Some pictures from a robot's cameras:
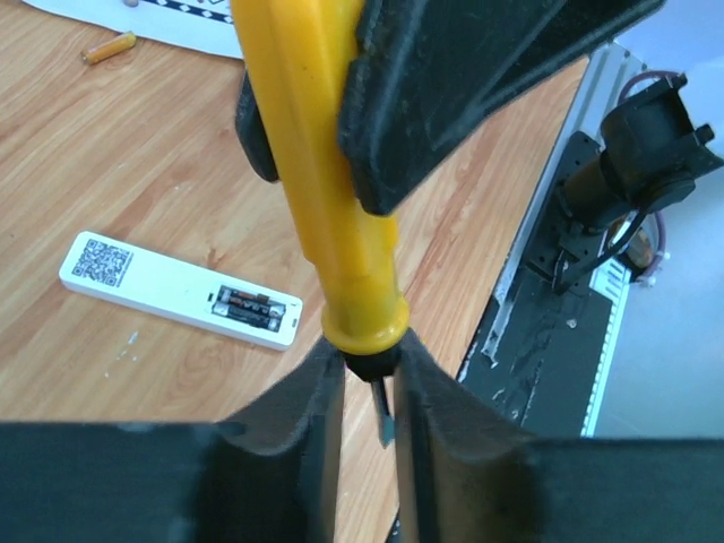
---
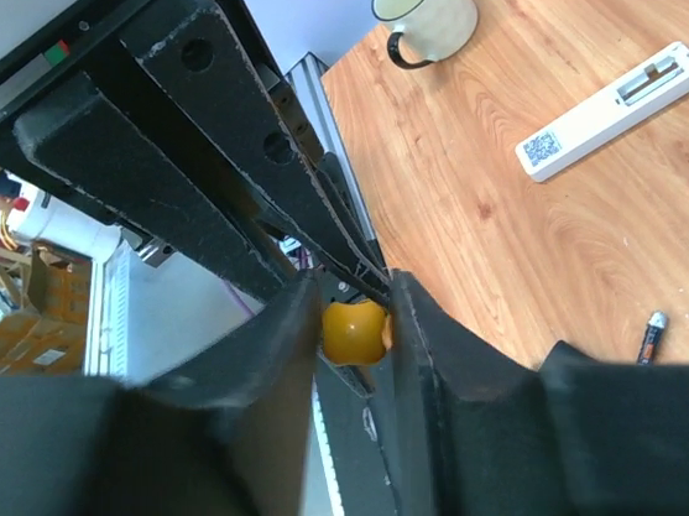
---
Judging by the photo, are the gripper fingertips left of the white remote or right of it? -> Left
